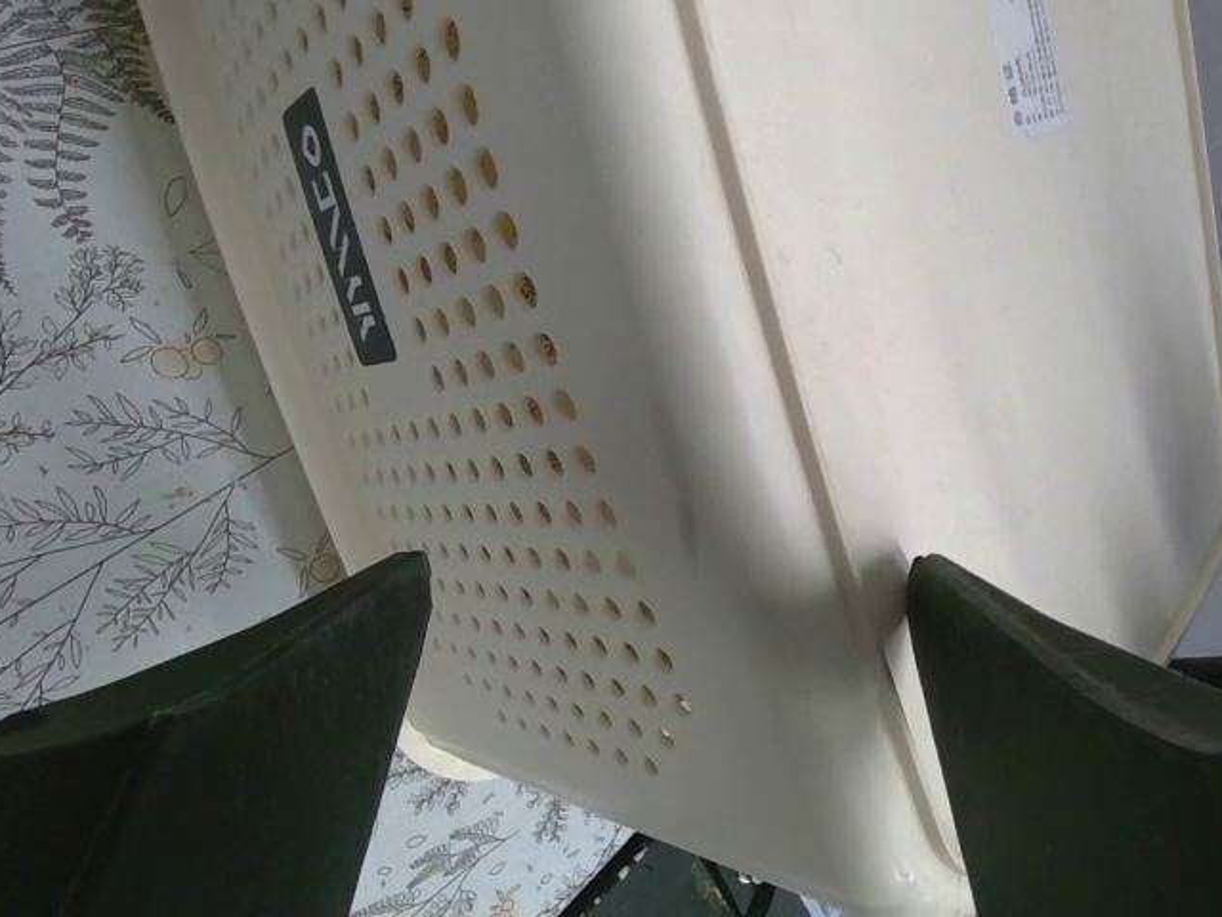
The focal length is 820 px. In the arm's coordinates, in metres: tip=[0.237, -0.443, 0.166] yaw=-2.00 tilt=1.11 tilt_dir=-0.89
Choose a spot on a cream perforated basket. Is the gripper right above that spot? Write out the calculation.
Cream perforated basket: at (785, 287)
Going straight down, the gripper lands at: (667, 570)
Offset right in the picture ~ -0.005 m, ignoring height (the point only appears right of the landing spot because of the viewpoint)
Offset up in the picture ~ 0.044 m
Picture right, in the arm's axes = (cos(yaw), sin(yaw)) = (cos(-2.00), sin(-2.00)) = (-0.416, -0.909)
Picture up, in the arm's axes = (-sin(yaw), cos(yaw)) = (0.909, -0.416)
Move = offset right * picture right + offset up * picture up = -0.005 * (-0.416, -0.909) + 0.044 * (0.909, -0.416) = (0.042, -0.014) m
Target = tip + move = (0.237, -0.443) + (0.042, -0.014) = (0.279, -0.457) m
Length of the move = sqrt(0.042**2 + (-0.014)**2) = 0.044 m
Lined up (within 0.02 m)? 0.044 >= 0.02, so no
